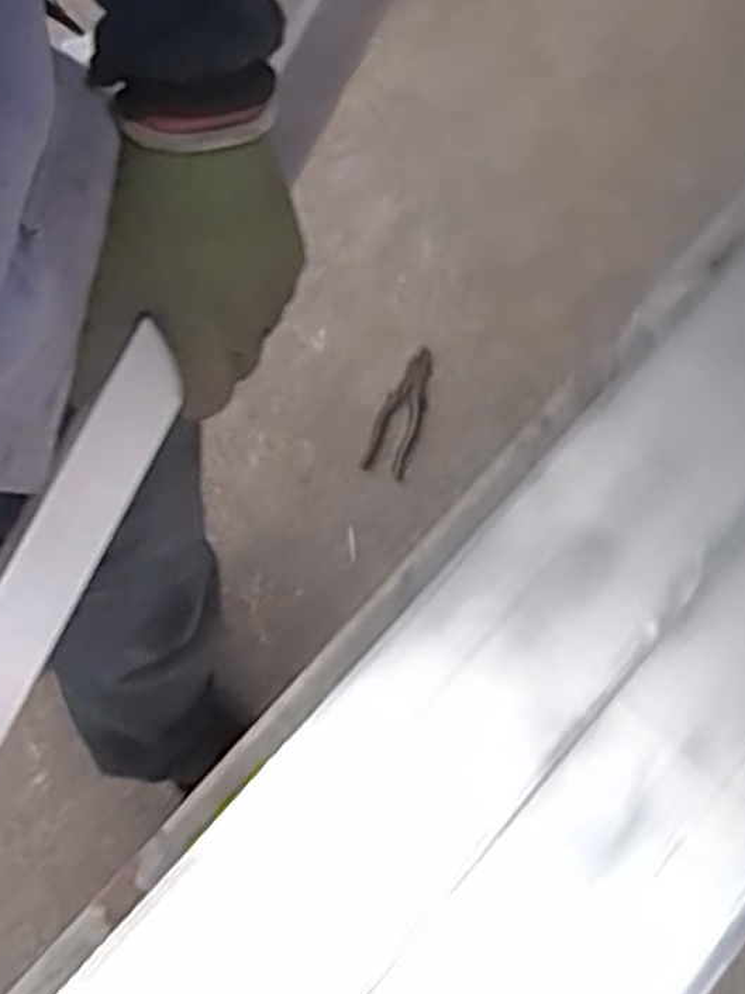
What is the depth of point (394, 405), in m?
1.361
